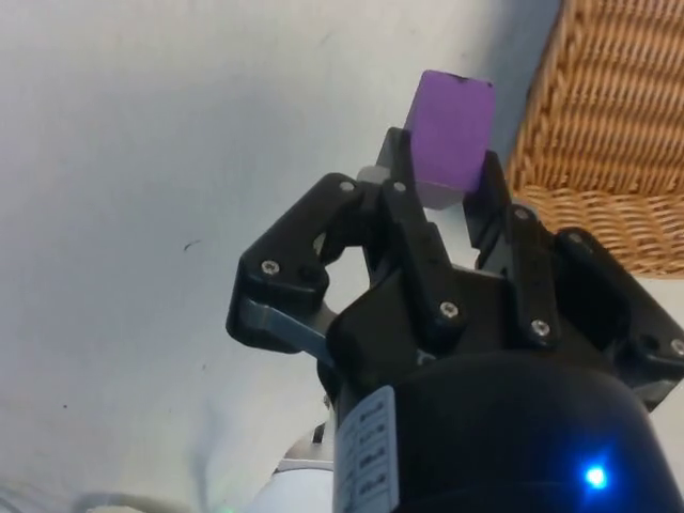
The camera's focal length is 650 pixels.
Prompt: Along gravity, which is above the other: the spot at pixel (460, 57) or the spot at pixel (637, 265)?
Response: the spot at pixel (637, 265)

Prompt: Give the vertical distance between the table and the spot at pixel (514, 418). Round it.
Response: 0.31 meters

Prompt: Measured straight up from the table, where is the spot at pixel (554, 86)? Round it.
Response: 0.06 meters

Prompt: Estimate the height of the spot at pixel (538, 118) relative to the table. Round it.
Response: 0.07 meters

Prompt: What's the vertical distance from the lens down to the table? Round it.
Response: 0.38 meters

